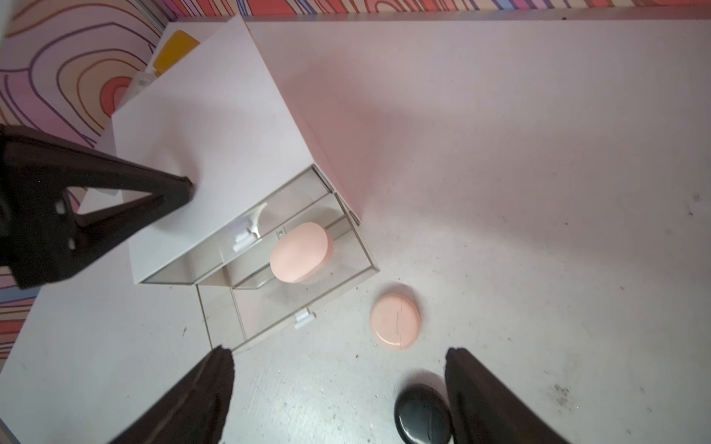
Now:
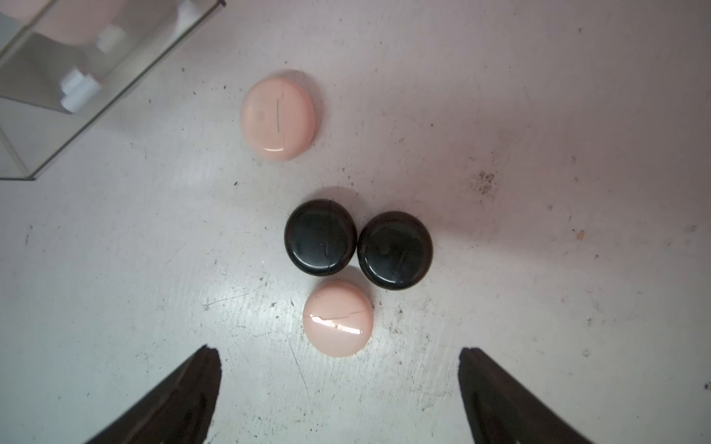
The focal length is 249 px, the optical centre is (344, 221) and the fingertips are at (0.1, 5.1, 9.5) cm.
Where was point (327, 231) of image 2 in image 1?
[431, 418]
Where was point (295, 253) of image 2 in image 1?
[403, 427]
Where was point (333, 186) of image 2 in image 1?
[430, 372]
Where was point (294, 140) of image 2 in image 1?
[407, 339]
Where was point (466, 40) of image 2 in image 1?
[530, 282]
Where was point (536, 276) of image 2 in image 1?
out of view
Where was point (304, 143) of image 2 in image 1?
[412, 339]
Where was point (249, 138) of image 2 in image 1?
[374, 331]
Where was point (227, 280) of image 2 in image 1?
[341, 435]
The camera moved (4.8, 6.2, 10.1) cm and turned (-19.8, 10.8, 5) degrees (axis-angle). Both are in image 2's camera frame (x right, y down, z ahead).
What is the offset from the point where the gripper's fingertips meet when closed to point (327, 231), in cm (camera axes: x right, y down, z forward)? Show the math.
In image 1: (431, 418)
Lens distortion: small, but non-square pixels can throw off triangulation
Depth ≈ 16.0 cm
Right of the camera = (x - centre x) · depth / focal length = (327 - 344) · 16.0 / 249 = -1.1 cm
Down from the camera = (y - centre y) · depth / focal length = (231 - 221) · 16.0 / 249 = 0.6 cm
Offset = (right, down, depth) - fingertips = (-1.1, 0.6, 16.0) - (0.1, 5.1, 9.5) = (-1.2, -4.5, 6.5) cm
Would the fingertips close on that exact spot? no
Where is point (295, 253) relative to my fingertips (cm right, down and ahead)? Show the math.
In image 1: (403, 427)
Lens distortion: small
Without the rotation = (403, 427) rotated by (19.8, -10.8, -5) degrees = (359, 305)
Disparity in x = 359 - 295 = 64 px
Pixels from centre = 359 - 344 = 15 px
Depth = (focal length · move right - pixels from centre · move ahead) / disparity = (249 · 4.8 - 15 · 10.1) / 64 = (1195.2 - 151.5) / 64 = 1043.7 / 64 = 16.3 cm
Right of the camera = (x - centre x) · depth / focal length = (295 - 344) · 16.3 / 249 = -3.2 cm
Down from the camera = (y - centre y) · depth / focal length = (253 - 221) · 16.3 / 249 = 2.1 cm
Offset = (right, down, depth) - fingertips = (-3.2, 2.1, 16.3) - (0.1, 5.1, 9.5) = (-3.3, -3.0, 6.8) cm
Would the fingertips close on that exact spot? no
